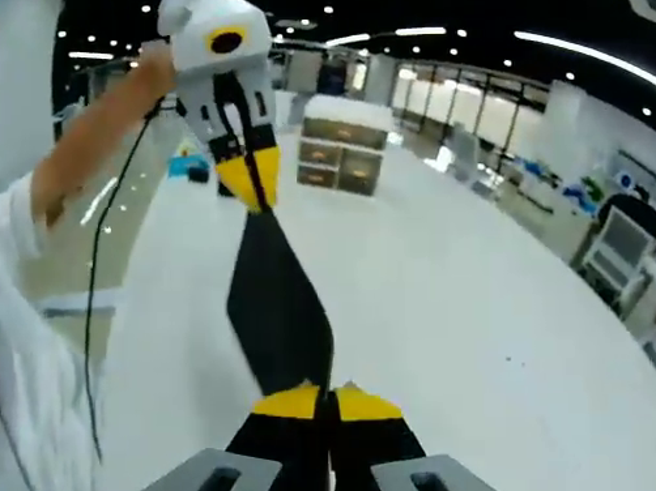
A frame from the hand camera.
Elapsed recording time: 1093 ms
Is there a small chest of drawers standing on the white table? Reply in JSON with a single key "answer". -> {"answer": "yes"}
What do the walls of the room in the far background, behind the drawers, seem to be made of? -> Glass panels with dark frames
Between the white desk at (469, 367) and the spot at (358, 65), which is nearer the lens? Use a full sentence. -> From the camera's viewpoint, the closer of the spot at (358, 65) and the white desk at (469, 367) is the white desk at (469, 367).
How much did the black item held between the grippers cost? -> Can't tell from the photo
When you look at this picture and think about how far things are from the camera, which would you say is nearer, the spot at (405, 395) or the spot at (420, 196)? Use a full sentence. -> Between the spot at (405, 395) and the spot at (420, 196), the one closer to the camera is the spot at (405, 395).
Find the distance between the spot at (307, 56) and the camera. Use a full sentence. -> Seen from the camera, the spot at (307, 56) lies at a depth of 5.280 m.
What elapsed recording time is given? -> The elapsed recording time is 1093 ms.
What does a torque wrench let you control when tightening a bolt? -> It lets you control how much turning force is applied to the bolt.
